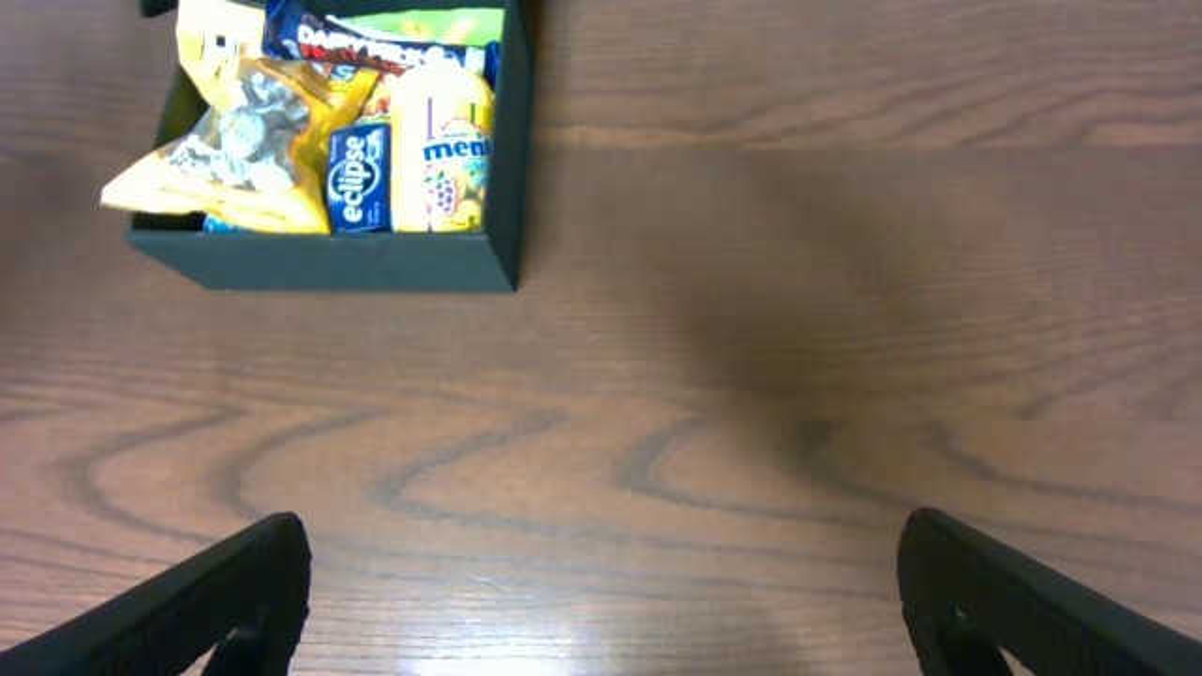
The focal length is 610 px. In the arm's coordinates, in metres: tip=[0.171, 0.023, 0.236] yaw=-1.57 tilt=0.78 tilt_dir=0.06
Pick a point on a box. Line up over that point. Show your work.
Box: at (372, 261)
Spot straight below the gripper: (626, 558)
Error right in the image ≈ -0.140 m
Error up in the image ≈ 0.155 m
Image right, in the arm's axes = (cos(yaw), sin(yaw)) = (cos(-1.57), sin(-1.57)) = (0.001, -1.000)
Image up, in the arm's axes = (-sin(yaw), cos(yaw)) = (1.000, 0.001)
Move = error right × image right + error up × image up = -0.140 × (0.001, -1.000) + 0.155 × (1.000, 0.001) = (0.155, 0.140) m
New position = tip + move = (0.171, 0.023) + (0.155, 0.140) = (0.326, 0.163) m
Distance to move = √(0.155² + 0.140²) = 0.209 m
Already lined up (within 0.02 m)? 0.209 ≥ 0.02, so no
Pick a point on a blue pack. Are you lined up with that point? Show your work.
Blue pack: at (357, 181)
Spot straight below the gripper: (626, 558)
Error right in the image ≈ -0.149 m
Error up in the image ≈ 0.200 m
Image right, in the arm's axes = (cos(yaw), sin(yaw)) = (cos(-1.57), sin(-1.57)) = (0.001, -1.000)
Image up, in the arm's axes = (-sin(yaw), cos(yaw)) = (1.000, 0.001)
Move = error right × image right + error up × image up = -0.149 × (0.001, -1.000) + 0.200 × (1.000, 0.001) = (0.200, 0.149) m
New position = tip + move = (0.171, 0.023) + (0.200, 0.149) = (0.371, 0.172) m
Distance to move = √(0.200² + 0.149²) = 0.249 m
Lined up (within 0.02 m)? 0.249 ≥ 0.02, so no
